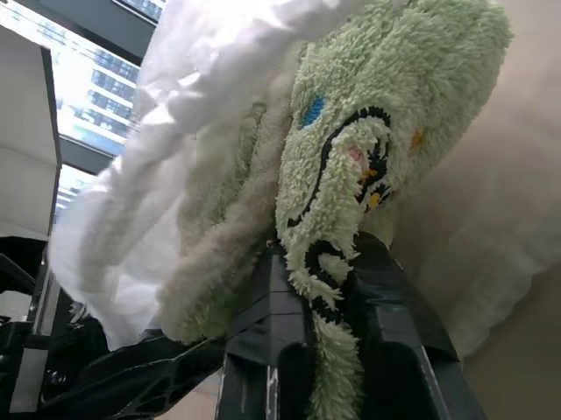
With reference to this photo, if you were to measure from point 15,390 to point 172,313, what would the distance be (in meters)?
0.069

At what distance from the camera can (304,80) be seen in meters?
0.074

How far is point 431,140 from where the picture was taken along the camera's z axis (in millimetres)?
73

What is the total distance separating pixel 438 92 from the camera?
7.0cm

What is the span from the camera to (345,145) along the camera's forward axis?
64mm

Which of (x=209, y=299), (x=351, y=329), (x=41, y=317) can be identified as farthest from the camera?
(x=41, y=317)

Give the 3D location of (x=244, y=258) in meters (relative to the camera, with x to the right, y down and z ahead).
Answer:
(-0.008, 0.012, 0.083)

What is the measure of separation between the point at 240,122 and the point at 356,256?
4.3 centimetres

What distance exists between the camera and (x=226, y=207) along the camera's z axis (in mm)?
85

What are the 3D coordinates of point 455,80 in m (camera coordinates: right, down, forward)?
(0.036, -0.026, 0.069)

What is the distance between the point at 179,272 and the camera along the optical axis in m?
0.080

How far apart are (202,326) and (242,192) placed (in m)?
0.033

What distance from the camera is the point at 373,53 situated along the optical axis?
6.8 cm

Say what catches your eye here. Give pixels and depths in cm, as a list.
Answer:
- towel (369, 132): 6.5 cm

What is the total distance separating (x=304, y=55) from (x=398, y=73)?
0.025 metres

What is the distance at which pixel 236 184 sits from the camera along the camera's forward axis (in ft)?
0.270

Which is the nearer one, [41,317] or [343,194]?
[343,194]

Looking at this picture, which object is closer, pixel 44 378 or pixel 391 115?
pixel 391 115
